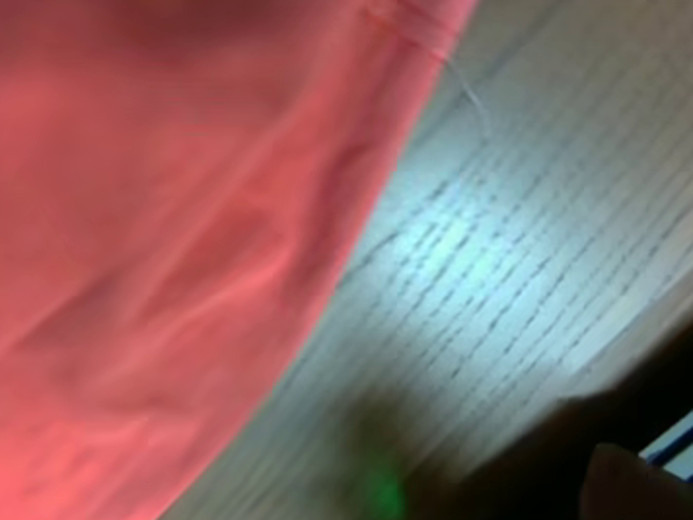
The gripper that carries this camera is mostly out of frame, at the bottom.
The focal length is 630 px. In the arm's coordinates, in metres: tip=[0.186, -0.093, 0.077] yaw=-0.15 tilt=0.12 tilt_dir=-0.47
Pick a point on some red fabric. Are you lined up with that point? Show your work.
Red fabric: at (28, 135)
Where the gripper would land: (231, 245)
Offset right in the picture ≈ -0.050 m
Offset up in the picture ≈ 0.033 m
Picture right, in the arm's axes = (cos(yaw), sin(yaw)) = (cos(-0.15), sin(-0.15)) = (0.989, -0.149)
Picture up, in the arm's axes = (-sin(yaw), cos(yaw)) = (0.149, 0.989)
Move = offset right · picture right + offset up · picture up = -0.050 · (0.989, -0.149) + 0.033 · (0.149, 0.989) = (-0.045, 0.040) m
New position = tip + move = (0.186, -0.093) + (-0.045, 0.040) = (0.141, -0.053) m
Distance to move = √((-0.045)² + 0.040²) = 0.060 m
Lined up (within 0.02 m)? 0.060 ≥ 0.02, so no
